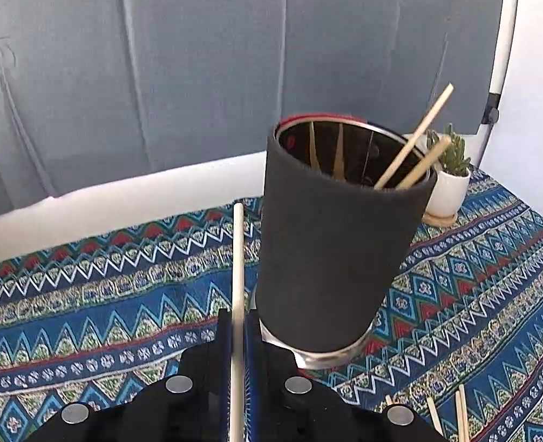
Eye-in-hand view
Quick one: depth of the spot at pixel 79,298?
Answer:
27.5 cm
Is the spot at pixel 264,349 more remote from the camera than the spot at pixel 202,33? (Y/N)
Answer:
N
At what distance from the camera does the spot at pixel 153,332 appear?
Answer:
25.8 cm
